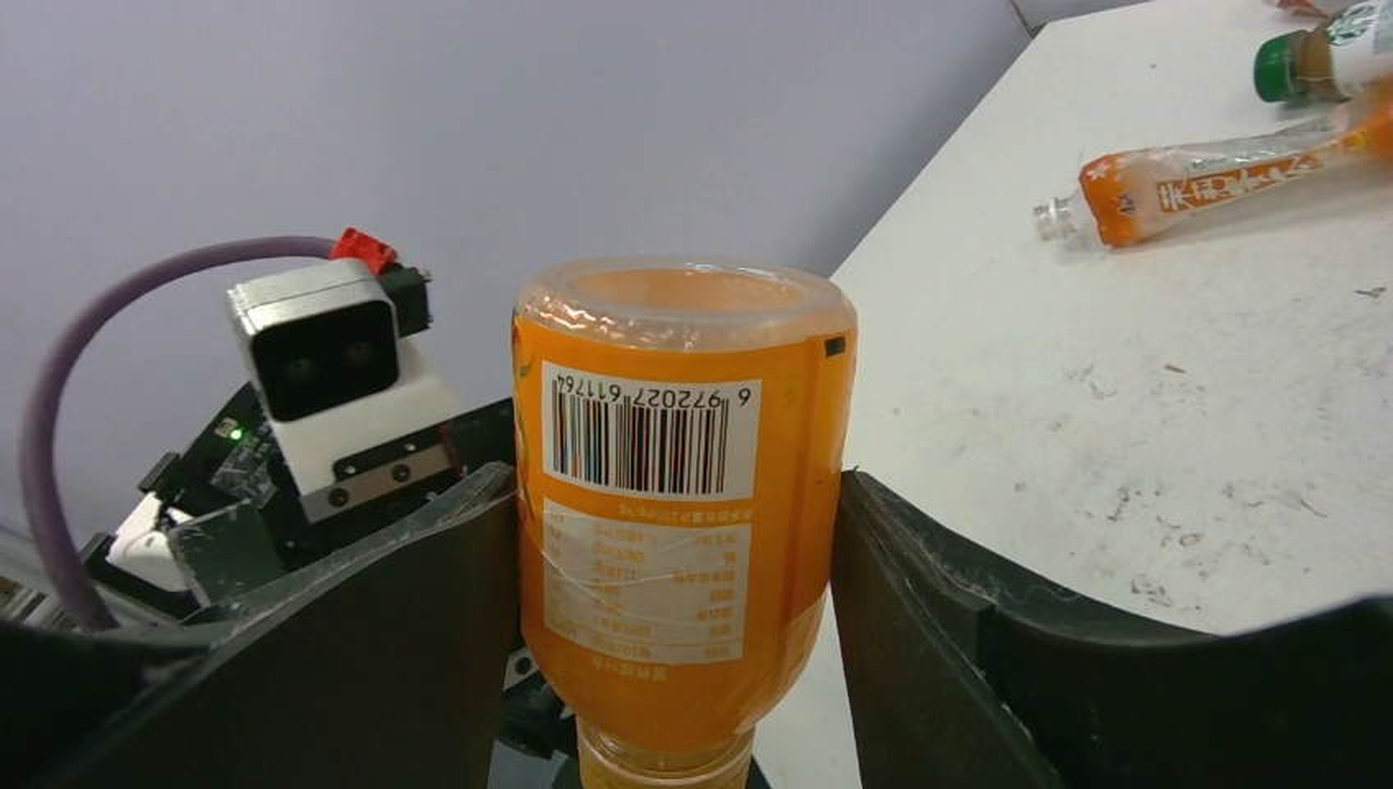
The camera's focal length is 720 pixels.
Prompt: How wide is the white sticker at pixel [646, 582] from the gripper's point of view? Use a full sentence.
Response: To fit around the white sticker at pixel [646, 582], the fingers should spread 3.2 centimeters.

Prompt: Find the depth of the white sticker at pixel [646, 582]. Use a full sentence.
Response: The distance from the camera to the white sticker at pixel [646, 582] is 10.8 centimeters.

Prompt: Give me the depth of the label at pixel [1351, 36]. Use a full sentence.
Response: In this image, the depth of the label at pixel [1351, 36] is roughly 40.6 centimeters.

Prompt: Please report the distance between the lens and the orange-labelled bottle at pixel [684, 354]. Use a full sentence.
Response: Judging by eye, the orange-labelled bottle at pixel [684, 354] is 9.6 centimeters from the camera.

